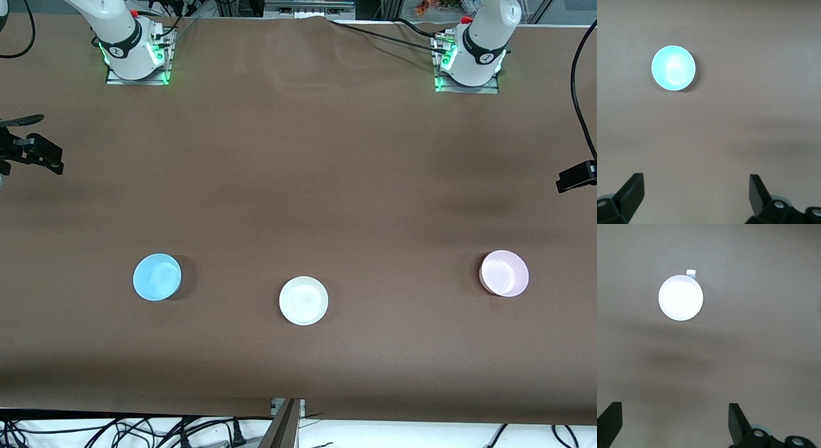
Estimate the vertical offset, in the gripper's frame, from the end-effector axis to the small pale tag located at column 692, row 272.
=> In the gripper's frame, the small pale tag located at column 692, row 272 sits relative to its pointing line, up or down, at 8.5 in up.
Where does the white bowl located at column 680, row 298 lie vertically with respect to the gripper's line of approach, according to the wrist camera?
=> Aligning the fingers with the white bowl located at column 680, row 298, as seen in the wrist camera, takes a vertical move of 5.6 in up.
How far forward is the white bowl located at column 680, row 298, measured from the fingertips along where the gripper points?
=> The forward offset of the white bowl located at column 680, row 298 from the gripper's fingertips along the gripper's axis is 14.5 in.
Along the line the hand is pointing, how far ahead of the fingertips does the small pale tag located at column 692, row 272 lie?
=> The small pale tag located at column 692, row 272 lies ahead of the gripper tips, along the gripper axis, by 14.4 in.
